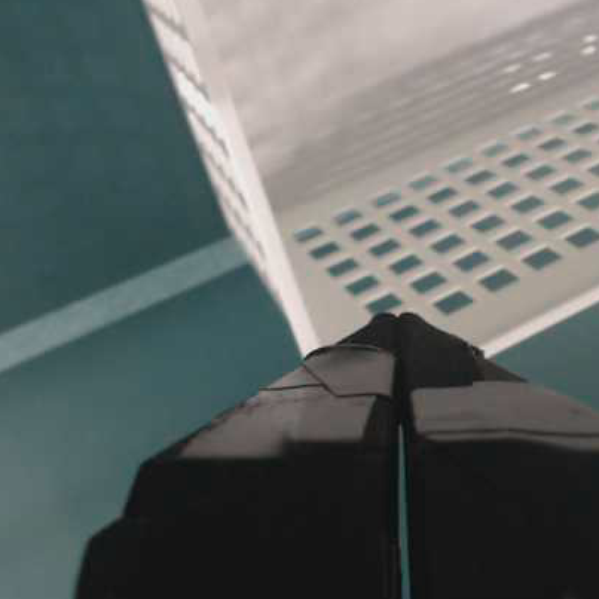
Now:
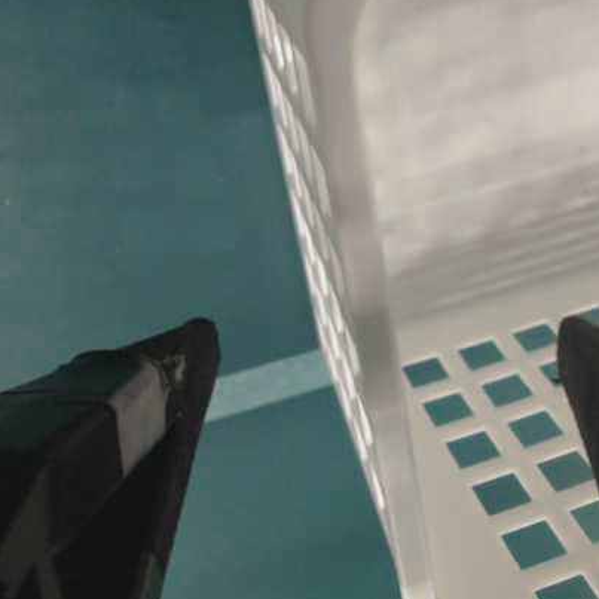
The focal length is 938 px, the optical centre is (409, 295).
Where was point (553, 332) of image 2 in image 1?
[397, 193]
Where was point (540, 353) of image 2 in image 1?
[387, 206]
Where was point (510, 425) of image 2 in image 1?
[368, 250]
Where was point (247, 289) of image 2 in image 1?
[171, 196]
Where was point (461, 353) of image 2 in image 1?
[332, 218]
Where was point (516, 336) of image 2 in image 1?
[370, 201]
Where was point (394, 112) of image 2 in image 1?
[253, 50]
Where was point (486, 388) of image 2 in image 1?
[351, 234]
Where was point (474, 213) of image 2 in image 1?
[325, 119]
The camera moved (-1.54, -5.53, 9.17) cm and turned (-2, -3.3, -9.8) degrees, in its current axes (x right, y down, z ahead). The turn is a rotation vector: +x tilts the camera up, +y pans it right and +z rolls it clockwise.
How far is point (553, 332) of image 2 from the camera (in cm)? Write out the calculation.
Same point in image 1: (397, 193)
Lens distortion: small
With the camera's turn undone = (397, 193) rotated by (2, 3.3, 9.8) degrees = (471, 164)
Shift in y = 164 - 332 = -168 px
Pixels from centre = 164 - 295 = -131 px
Depth = (focal length * move down - pixels from centre * move ahead) / shift = (938 * (-5.53) - (-131) * 9.17) / (-168) = (-5187.14 - (-1201.27)) / (-168) = -3985.87 / (-168) = 23.7 cm
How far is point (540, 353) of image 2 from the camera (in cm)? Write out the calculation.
Same point in image 1: (387, 206)
Lens distortion: small
With the camera's turn undone = (387, 206) rotated by (2, 3.3, 9.8) degrees = (459, 175)
Shift in y = 175 - 353 = -178 px
Pixels from centre = 175 - 295 = -120 px
Depth = (focal length * move down - pixels from centre * move ahead) / shift = (938 * (-5.53) - (-120) * 9.17) / (-178) = (-5187.14 - (-1100.4)) / (-178) = -4086.74 / (-178) = 23.0 cm
